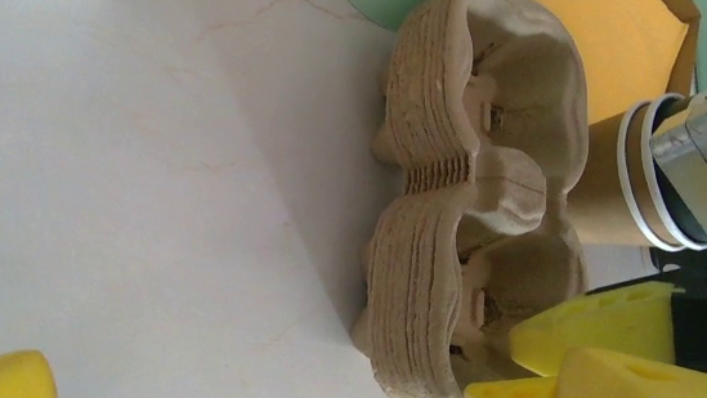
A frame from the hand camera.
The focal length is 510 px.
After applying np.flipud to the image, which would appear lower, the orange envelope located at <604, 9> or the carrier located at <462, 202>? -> the orange envelope
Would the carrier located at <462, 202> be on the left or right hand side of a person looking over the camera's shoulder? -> right
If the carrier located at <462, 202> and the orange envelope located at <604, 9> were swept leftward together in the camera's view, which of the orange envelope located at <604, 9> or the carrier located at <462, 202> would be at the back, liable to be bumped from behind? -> the orange envelope
